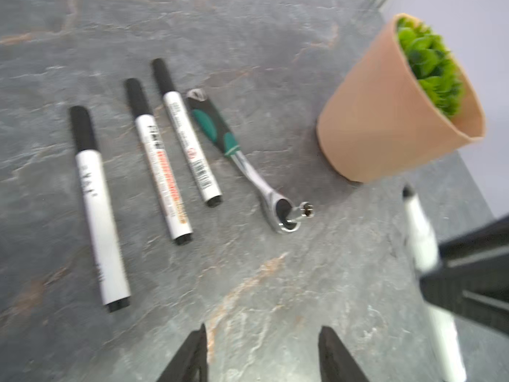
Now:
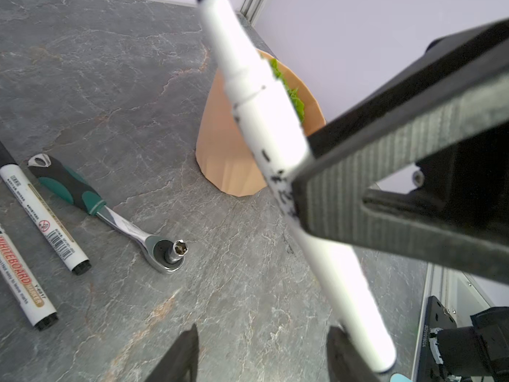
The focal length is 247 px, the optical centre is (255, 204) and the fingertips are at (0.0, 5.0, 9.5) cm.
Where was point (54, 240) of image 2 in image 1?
[198, 168]
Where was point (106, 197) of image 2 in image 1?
[240, 143]
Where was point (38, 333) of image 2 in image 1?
[174, 247]
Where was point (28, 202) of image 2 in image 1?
[183, 128]
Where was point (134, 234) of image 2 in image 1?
[260, 186]
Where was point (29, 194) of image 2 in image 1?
[185, 121]
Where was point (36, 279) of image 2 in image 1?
[181, 198]
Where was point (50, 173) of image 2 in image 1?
[203, 107]
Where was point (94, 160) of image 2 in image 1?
[232, 108]
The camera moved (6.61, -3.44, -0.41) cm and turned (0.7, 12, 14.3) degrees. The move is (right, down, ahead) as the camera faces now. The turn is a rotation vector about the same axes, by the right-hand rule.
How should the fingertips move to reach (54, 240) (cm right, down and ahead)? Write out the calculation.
Same point in image 1: (198, 168)
Lens distortion: small
Without the rotation = (198, 168) rotated by (-0.7, -12, -14.3) degrees = (133, 191)
Parallax in x = 133 - 54 = 79 px
Pixels from centre = 133 - 255 = -122 px
Depth = (focal length * move right - pixels from centre * move ahead) / parallax = (247 * 6.61 - (-122) * (-0.41)) / 79 = (1632.67 - 50.02) / 79 = 1582.65 / 79 = 20.0 cm
Right of the camera: about -16.4 cm
Down from the camera: about 2.7 cm
From the fingertips = (right, down, depth) - fingertips = (-16.4, 2.7, 20.0) - (0.0, 5.0, 9.5) = (-16.4, -2.3, 10.5) cm
Would closing now pinch that exact spot? no
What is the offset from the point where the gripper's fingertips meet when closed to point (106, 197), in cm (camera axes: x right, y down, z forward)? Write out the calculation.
Same point in image 1: (240, 143)
Lens distortion: small
Without the rotation = (240, 143) rotated by (-0.7, -12, -14.3) degrees = (172, 156)
Parallax in x = 172 - 106 = 66 px
Pixels from centre = 172 - 255 = -83 px
Depth = (focal length * move right - pixels from centre * move ahead) / parallax = (247 * 6.61 - (-83) * (-0.41)) / 66 = (1632.67 - 34.03) / 66 = 1598.64 / 66 = 24.2 cm
Right of the camera = (x - centre x) * depth / focal length = (106 - 255) * 24.2 / 247 = -14.6 cm
Down from the camera = (y - centre y) * depth / focal length = (197 - 204) * 24.2 / 247 = -0.7 cm
From the fingertips = (right, down, depth) - fingertips = (-14.6, -0.7, 24.2) - (0.0, 5.0, 9.5) = (-14.6, -5.7, 14.7) cm
Would closing now pinch that exact spot? no
